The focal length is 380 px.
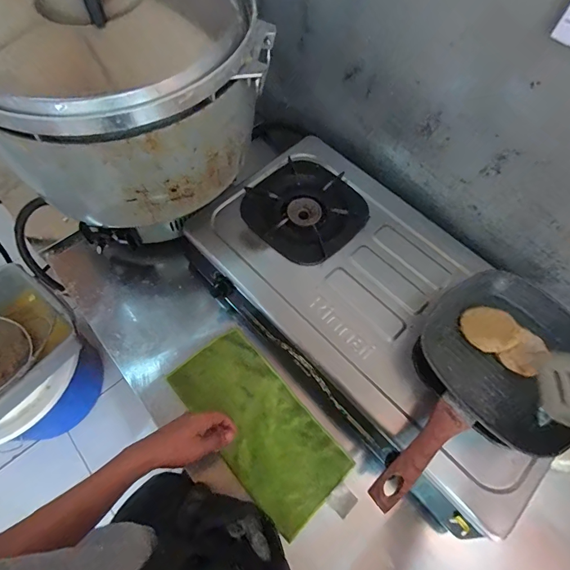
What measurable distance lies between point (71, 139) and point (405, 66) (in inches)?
21.13

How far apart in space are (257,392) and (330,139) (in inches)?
22.28

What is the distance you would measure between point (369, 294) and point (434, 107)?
13.14 inches

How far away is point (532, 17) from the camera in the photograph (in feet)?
1.543

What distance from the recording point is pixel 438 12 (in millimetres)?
551

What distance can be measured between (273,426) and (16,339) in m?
0.865

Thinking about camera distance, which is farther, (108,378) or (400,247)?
(108,378)

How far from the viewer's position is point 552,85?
0.497 m

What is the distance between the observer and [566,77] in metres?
0.482

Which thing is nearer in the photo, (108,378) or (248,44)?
(248,44)

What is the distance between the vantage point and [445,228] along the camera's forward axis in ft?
2.519

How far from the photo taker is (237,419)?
2.197 feet

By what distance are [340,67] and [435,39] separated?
183mm

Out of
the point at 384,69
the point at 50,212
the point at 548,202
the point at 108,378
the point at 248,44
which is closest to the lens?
the point at 248,44

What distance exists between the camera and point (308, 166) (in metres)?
0.795

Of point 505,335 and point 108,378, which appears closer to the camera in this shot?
point 505,335

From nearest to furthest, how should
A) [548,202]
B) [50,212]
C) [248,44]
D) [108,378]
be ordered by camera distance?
[248,44] < [548,202] < [50,212] < [108,378]

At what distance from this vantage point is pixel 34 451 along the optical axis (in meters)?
1.336

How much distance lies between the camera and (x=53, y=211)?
77.7 centimetres

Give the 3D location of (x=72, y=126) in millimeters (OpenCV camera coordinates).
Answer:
(-261, -195, 438)

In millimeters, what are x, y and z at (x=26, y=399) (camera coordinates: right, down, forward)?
(-712, 314, 1008)

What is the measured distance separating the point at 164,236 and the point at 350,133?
45.2 centimetres

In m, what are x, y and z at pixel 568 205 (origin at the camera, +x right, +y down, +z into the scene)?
(0.413, -0.119, 0.576)
